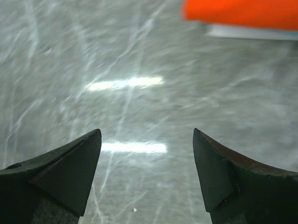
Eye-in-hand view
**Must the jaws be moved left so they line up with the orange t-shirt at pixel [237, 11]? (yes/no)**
No

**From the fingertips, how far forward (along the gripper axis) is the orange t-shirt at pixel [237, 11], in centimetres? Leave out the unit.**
14

